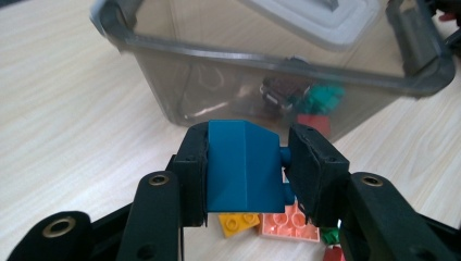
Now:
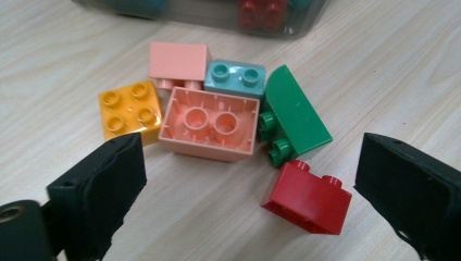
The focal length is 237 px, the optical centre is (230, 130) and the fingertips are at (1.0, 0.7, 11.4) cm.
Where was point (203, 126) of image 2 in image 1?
[285, 222]
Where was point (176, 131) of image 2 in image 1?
[269, 227]
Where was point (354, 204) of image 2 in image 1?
out of view
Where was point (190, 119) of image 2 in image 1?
[278, 218]
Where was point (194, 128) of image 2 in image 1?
[281, 226]
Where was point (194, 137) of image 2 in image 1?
[280, 230]
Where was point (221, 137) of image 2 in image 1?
[296, 230]
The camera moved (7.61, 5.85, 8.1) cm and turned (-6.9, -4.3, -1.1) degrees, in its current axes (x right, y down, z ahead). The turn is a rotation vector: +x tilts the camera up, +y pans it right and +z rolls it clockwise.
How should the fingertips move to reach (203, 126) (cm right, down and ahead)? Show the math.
Match in image 1: (285, 222)
Lens distortion: small
With the camera's turn undone = (285, 222) rotated by (6.9, 4.3, 1.1) degrees = (300, 193)
Shift in x = 300 - 203 = 97 px
Pixels from centre = 300 - 230 = 70 px
Depth = (focal length * move right - pixels from centre * move ahead) / shift = (237 * 7.61 - 70 * 8.1) / 97 = (1803.57 - 567) / 97 = 1236.57 / 97 = 12.7 cm
Right of the camera = (x - centre x) * depth / focal length = (203 - 230) * 12.7 / 237 = -1.4 cm
Down from the camera = (y - centre y) * depth / focal length = (126 - 130) * 12.7 / 237 = -0.2 cm
From the fingertips = (right, down, depth) - fingertips = (-1.4, -0.2, 12.7) - (1.0, 0.7, 11.4) = (-2.4, -0.9, 1.3) cm
Between the fingers? no
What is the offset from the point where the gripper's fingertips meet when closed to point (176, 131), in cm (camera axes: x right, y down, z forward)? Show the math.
Match in image 1: (269, 227)
Lens distortion: small
With the camera's turn undone = (269, 227) rotated by (6.9, 4.3, 1.1) degrees = (284, 197)
Shift in x = 284 - 176 = 108 px
Pixels from centre = 284 - 230 = 54 px
Depth = (focal length * move right - pixels from centre * move ahead) / shift = (237 * 7.61 - 54 * 8.1) / 108 = (1803.57 - 437.4) / 108 = 1366.17 / 108 = 12.6 cm
Right of the camera = (x - centre x) * depth / focal length = (176 - 230) * 12.6 / 237 = -2.9 cm
Down from the camera = (y - centre y) * depth / focal length = (131 - 130) * 12.6 / 237 = 0.1 cm
From the fingertips = (right, down, depth) - fingertips = (-2.9, 0.1, 12.6) - (1.0, 0.7, 11.4) = (-3.9, -0.6, 1.2) cm
Between the fingers? maybe
